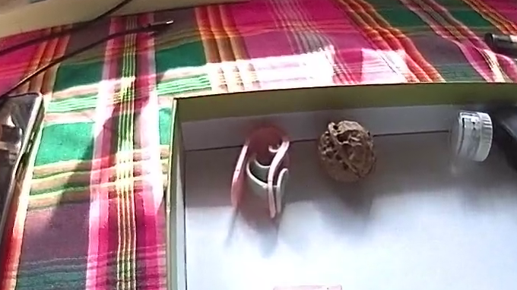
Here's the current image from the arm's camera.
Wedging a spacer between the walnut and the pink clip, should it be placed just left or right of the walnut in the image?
Left
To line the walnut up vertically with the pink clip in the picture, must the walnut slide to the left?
Yes
